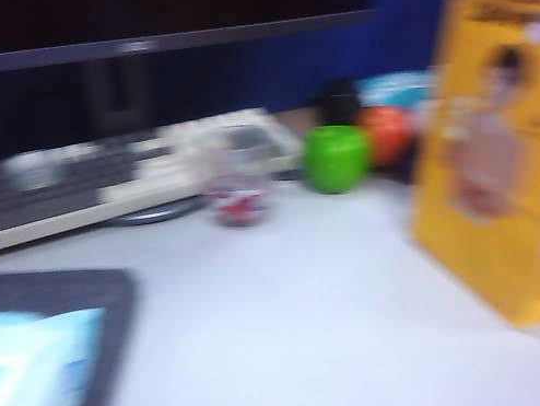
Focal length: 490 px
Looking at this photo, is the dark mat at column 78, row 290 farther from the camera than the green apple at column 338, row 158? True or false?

False

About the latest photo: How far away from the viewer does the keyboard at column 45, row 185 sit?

52.8 centimeters

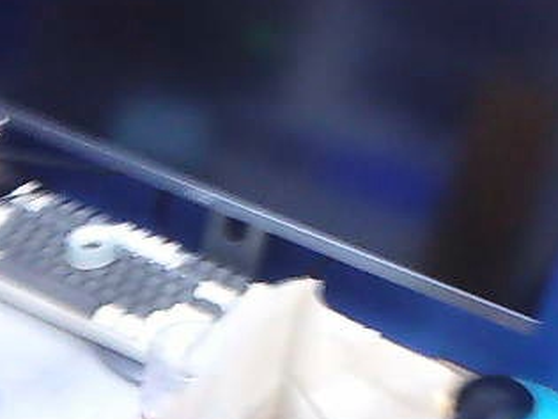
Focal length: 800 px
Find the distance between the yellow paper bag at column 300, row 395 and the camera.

41.7 centimeters

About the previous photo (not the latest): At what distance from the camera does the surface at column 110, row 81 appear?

60.4 centimeters

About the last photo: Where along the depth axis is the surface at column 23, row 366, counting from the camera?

75.4 centimeters

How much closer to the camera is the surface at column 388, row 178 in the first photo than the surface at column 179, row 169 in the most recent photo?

11.8 centimeters

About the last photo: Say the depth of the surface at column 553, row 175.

58.3 centimeters

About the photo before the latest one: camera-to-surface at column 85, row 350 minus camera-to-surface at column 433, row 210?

-13.7 centimeters

